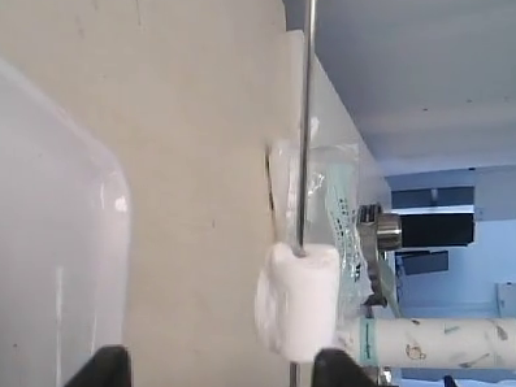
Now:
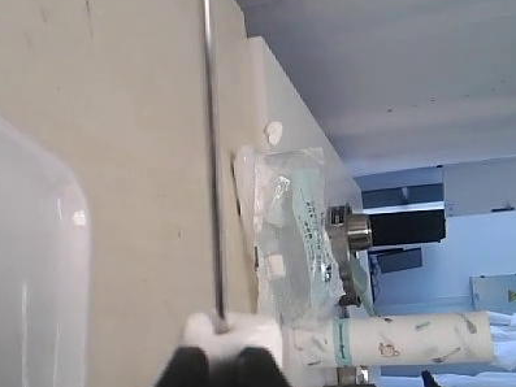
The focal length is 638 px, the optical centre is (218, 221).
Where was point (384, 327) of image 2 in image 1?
[411, 329]
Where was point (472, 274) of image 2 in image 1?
[498, 280]
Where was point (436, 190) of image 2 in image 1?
[466, 193]
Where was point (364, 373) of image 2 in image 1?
[386, 374]
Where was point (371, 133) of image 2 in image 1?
[404, 132]
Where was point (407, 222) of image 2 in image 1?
[435, 225]
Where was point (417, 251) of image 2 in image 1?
[444, 254]
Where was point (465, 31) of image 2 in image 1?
[509, 32]
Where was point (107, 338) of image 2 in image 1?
[141, 326]
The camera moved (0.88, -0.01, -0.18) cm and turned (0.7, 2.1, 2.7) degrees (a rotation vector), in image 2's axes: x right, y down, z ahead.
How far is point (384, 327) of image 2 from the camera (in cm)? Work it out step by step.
Match in image 1: (411, 329)
Lens distortion: small
Without the rotation = (411, 329) rotated by (-0.7, -2.1, -2.7) degrees = (391, 327)
Disparity in x = 391 − 384 = 7 px, too small to triangulate
Estimated depth ≈ 84.0 cm
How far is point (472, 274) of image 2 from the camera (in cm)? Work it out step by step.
Match in image 1: (498, 280)
Lens distortion: small
Without the rotation = (498, 280) rotated by (-0.7, -2.1, -2.7) degrees = (473, 274)
Disparity in x = 473 − 472 = 1 px, too small to triangulate
Estimated depth ≈ 433.2 cm
